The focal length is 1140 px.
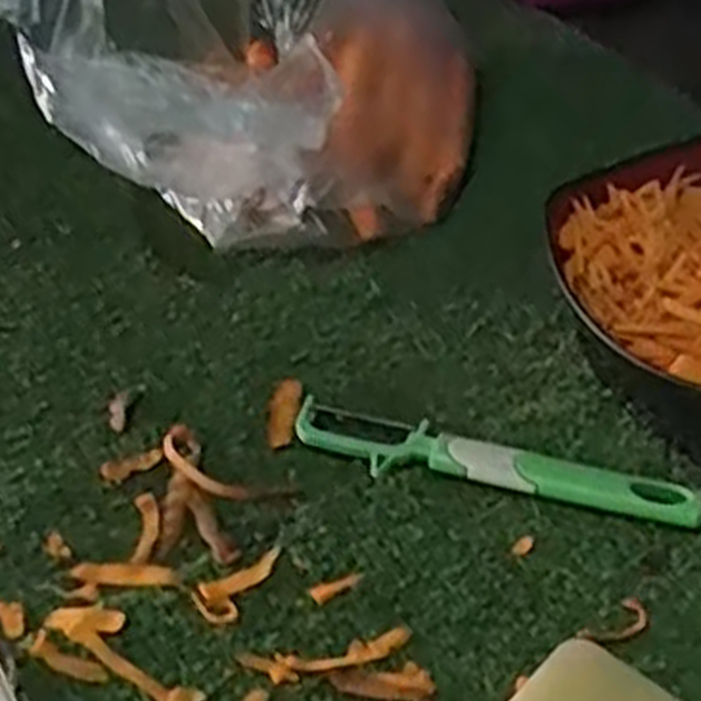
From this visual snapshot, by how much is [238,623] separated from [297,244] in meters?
0.24

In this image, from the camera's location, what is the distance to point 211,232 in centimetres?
59.9

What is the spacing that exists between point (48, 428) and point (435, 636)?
0.20 metres

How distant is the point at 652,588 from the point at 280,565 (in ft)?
0.47

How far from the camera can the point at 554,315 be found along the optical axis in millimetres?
564

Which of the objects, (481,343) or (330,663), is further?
(481,343)

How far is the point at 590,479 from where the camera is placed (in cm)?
46.7

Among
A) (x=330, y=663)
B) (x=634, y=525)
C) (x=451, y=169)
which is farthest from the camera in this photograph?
(x=451, y=169)

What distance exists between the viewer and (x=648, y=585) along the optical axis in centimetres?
43.6

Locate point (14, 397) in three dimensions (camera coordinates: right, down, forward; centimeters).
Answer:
(-15.6, 2.2, 52.8)

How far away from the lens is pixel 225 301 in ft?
1.89

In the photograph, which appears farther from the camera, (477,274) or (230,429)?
(477,274)

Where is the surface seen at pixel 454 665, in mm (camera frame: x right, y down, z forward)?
(38, 114, 412)

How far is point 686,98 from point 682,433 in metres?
0.30

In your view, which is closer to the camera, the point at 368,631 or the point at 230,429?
the point at 368,631

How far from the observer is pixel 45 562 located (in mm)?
455

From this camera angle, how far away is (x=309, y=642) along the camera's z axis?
0.42 metres

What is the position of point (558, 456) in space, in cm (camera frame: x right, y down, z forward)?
(8.9, 4.6, 48.9)

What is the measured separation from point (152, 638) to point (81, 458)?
106mm

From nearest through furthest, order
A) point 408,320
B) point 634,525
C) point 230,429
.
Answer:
point 634,525
point 230,429
point 408,320

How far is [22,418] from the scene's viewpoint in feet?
1.70

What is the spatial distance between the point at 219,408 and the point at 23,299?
0.444 feet

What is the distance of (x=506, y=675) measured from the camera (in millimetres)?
409
